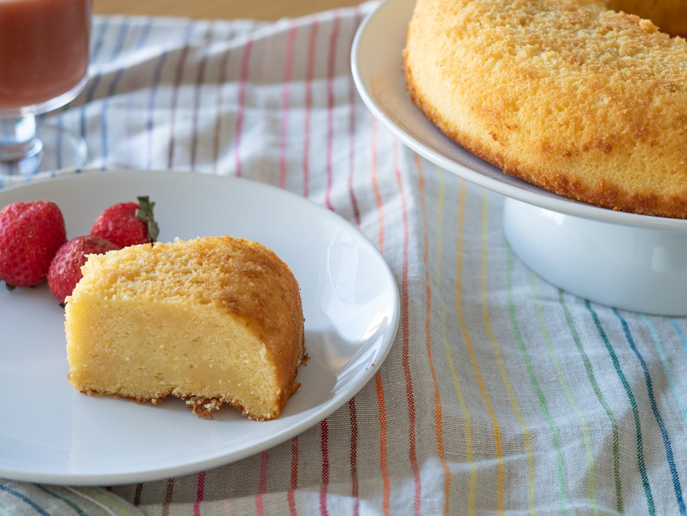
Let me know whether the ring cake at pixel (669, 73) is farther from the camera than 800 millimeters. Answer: No
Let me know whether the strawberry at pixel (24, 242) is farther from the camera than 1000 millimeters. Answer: No
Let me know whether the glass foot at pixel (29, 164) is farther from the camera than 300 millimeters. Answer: Yes
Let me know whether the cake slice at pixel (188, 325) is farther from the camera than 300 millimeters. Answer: Yes
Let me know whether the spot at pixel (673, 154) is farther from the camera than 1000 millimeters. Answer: No
